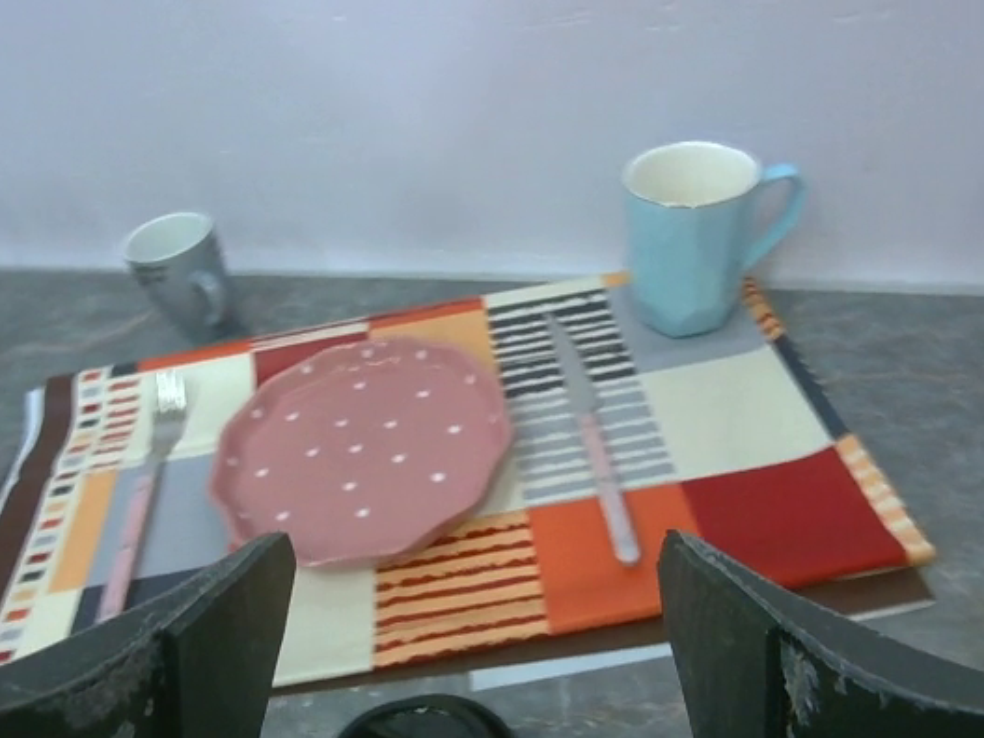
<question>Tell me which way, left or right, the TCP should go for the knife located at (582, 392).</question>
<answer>Right for the knife located at (582, 392).</answer>
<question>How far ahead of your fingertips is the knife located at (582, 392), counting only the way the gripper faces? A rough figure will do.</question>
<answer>Something like 10 inches.</answer>
